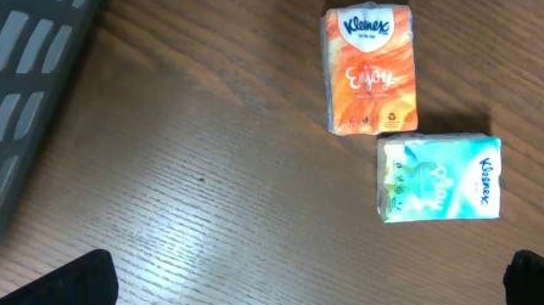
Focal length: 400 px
Measure how far point (x=360, y=276) and point (x=27, y=30) are from each other. (in cm)
Approximately 24 cm.
what depth is point (x=273, y=280) at
(in cm)
Approximately 27 cm.
Estimate the distance between the camera and point (x=360, y=276). (in cm)
Approximately 27 cm.
Depth of point (x=459, y=37) from the viewer, in cm?
Approximately 25 cm.
Let me know the depth of point (x=466, y=294). (in cm)
Approximately 27 cm.
